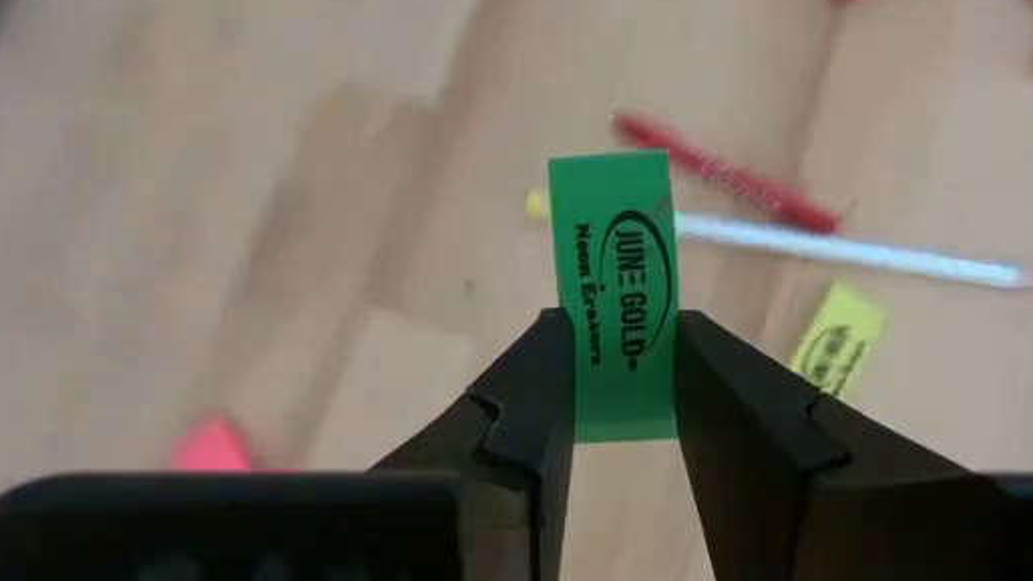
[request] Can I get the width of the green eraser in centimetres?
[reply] 1.9
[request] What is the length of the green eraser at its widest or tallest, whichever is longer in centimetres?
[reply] 4.7
